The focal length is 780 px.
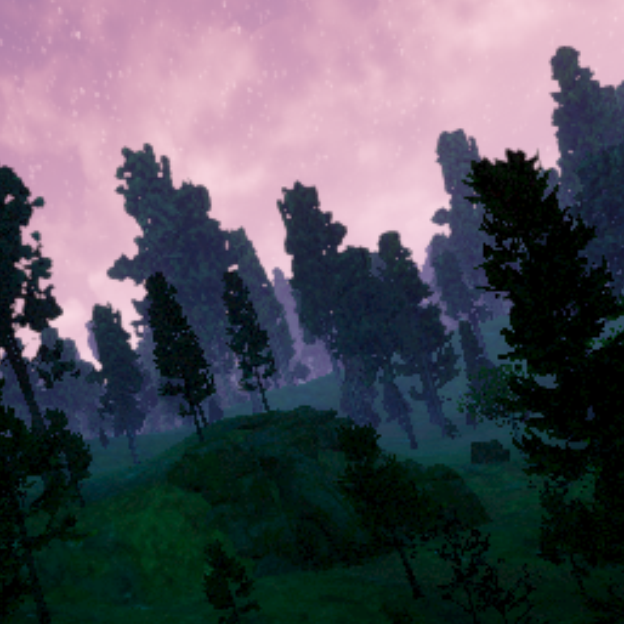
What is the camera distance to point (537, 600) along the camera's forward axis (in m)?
48.6

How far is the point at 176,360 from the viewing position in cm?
6894

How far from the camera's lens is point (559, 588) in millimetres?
49949

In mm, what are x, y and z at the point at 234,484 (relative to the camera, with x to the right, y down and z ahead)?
(-6459, 13756, 60123)

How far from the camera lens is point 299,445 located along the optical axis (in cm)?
7425

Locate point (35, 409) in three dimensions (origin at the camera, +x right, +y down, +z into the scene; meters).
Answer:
(-27.50, 9.67, 72.31)

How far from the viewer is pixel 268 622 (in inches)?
1863

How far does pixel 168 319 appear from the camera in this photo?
70400 mm

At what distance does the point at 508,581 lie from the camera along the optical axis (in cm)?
5301

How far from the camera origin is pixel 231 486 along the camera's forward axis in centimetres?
6000

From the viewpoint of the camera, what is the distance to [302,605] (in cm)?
4895

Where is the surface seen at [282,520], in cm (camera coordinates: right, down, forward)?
(-260, 1615, 5878)
